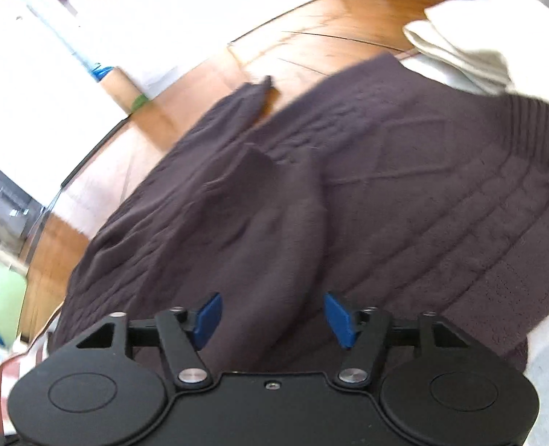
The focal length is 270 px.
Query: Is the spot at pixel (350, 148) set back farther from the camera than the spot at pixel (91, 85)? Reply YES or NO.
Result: NO
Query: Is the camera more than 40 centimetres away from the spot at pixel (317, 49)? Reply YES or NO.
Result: YES
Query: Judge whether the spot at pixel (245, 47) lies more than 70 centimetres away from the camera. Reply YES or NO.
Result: YES
